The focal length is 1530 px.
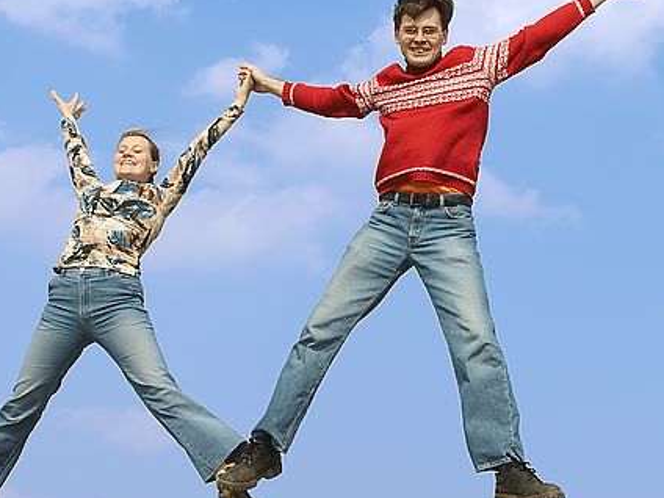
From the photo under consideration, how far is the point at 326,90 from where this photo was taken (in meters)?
8.81

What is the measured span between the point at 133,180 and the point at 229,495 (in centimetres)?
214

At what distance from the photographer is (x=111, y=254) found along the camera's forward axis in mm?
8918

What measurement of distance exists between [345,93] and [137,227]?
146 cm

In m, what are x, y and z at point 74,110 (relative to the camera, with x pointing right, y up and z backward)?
(-1.62, 0.87, -9.73)

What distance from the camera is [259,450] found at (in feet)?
26.8

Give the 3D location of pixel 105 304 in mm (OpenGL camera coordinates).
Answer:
(-1290, -317, -8780)

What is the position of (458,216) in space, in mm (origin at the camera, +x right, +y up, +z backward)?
(678, 173, -8249)

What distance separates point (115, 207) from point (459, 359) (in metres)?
2.32

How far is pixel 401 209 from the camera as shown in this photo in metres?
8.31

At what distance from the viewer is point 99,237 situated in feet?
29.4

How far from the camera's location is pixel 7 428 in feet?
29.2

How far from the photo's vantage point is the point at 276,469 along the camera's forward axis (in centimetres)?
821

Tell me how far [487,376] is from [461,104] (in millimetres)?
1498

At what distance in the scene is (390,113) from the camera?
853 centimetres

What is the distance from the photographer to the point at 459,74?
846 centimetres

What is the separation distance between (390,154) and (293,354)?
3.99 ft

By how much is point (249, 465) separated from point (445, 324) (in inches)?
50.5
